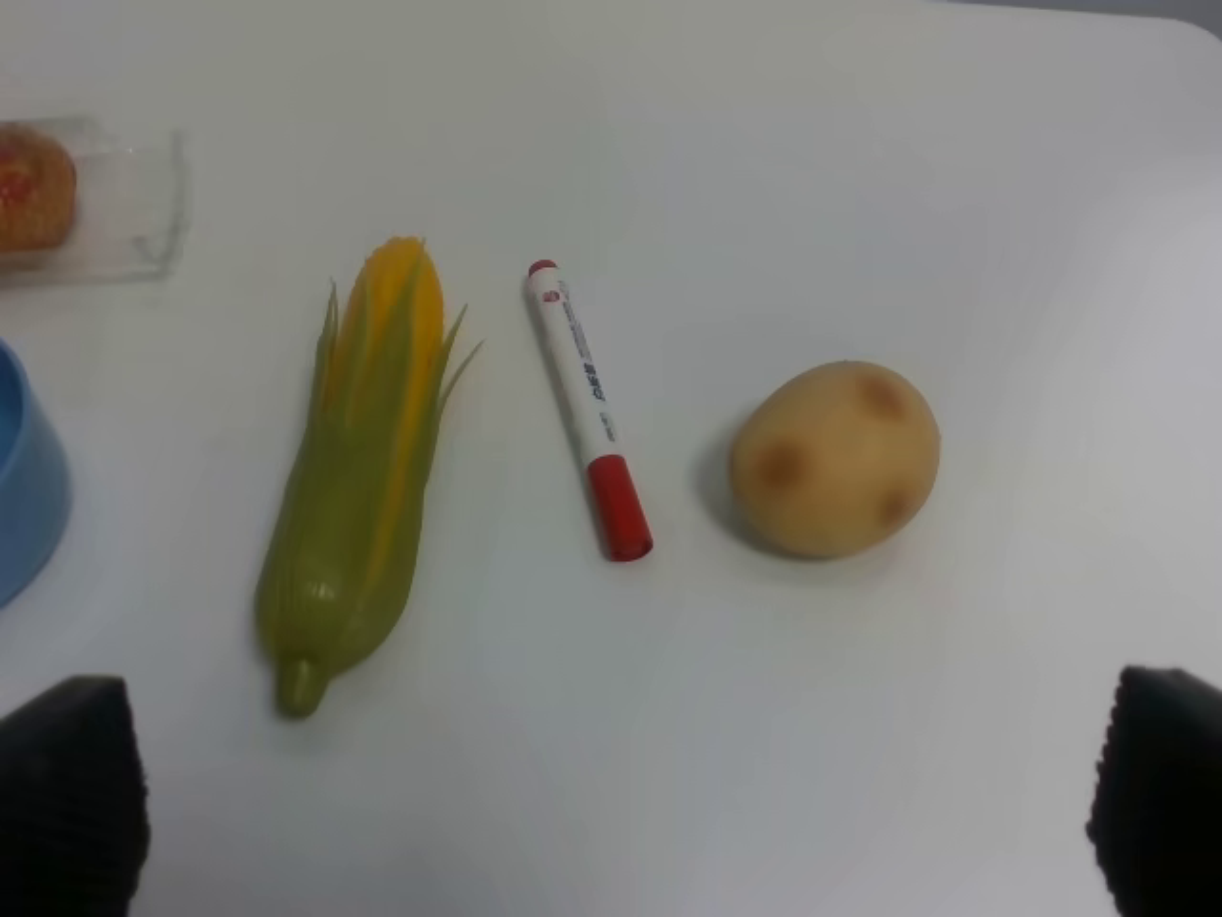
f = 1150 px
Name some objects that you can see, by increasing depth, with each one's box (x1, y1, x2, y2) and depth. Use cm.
- brown potato: [729, 361, 939, 558], 38.3 cm
- red and white marker: [527, 260, 653, 562], 41.1 cm
- clear plastic bag: [0, 117, 187, 285], 51.5 cm

